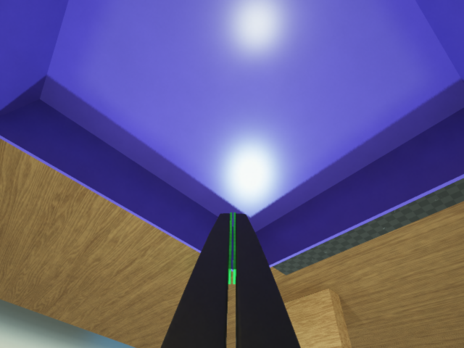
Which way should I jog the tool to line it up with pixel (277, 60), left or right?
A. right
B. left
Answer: A. right
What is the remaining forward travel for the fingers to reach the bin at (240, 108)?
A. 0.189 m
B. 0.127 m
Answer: B. 0.127 m
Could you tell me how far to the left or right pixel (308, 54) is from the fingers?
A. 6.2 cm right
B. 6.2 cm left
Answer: A. 6.2 cm right
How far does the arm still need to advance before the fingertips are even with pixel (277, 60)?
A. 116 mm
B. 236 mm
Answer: A. 116 mm
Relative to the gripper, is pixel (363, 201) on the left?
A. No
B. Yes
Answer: A. No
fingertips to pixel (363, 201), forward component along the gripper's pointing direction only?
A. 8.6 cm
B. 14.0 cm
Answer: A. 8.6 cm
